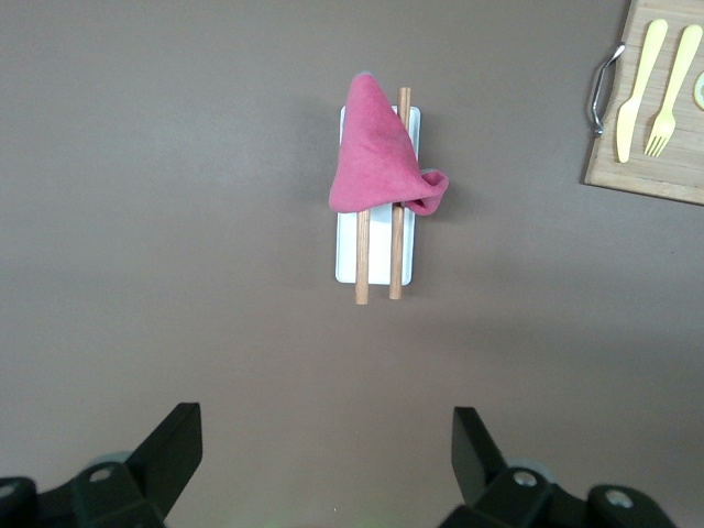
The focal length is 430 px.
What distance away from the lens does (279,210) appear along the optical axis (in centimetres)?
60.0

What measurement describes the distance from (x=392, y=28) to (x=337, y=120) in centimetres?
13.8

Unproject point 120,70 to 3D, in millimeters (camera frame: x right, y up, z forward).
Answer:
(-322, 271, 579)

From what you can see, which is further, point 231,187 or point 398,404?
point 398,404

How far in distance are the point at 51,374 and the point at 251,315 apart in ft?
1.098

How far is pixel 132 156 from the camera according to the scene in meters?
0.597

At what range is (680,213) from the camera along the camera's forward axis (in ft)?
1.889

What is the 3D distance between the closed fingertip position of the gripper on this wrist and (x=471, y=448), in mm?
61

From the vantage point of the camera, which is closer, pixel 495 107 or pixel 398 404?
pixel 495 107

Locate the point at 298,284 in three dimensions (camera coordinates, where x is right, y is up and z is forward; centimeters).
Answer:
(-8.2, -2.3, 61.6)

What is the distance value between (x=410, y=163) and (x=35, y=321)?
610mm

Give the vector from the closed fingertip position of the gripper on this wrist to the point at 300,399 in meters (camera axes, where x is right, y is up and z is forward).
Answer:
(-0.072, -0.136, 0.480)

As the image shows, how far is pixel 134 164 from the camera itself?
0.598m

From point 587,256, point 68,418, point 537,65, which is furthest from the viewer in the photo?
point 68,418

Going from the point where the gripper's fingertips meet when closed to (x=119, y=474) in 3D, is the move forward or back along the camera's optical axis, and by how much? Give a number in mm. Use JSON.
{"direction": "back", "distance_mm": 58}

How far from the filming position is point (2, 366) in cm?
65.7

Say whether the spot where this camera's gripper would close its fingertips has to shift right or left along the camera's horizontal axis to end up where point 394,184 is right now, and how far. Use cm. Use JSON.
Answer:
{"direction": "right", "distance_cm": 5.0}

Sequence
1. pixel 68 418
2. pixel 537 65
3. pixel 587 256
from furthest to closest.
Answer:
pixel 68 418, pixel 587 256, pixel 537 65

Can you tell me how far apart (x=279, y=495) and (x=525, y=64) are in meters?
0.725

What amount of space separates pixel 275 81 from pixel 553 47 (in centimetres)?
36.9

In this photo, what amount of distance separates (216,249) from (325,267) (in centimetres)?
15.9

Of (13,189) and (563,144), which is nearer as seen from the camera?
(563,144)

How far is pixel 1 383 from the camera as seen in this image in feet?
2.169

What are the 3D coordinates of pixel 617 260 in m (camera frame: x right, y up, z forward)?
(0.365, 0.012, 0.590)

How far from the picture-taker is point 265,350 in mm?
634

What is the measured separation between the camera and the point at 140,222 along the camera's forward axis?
2.006 feet

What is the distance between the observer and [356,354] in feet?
2.063
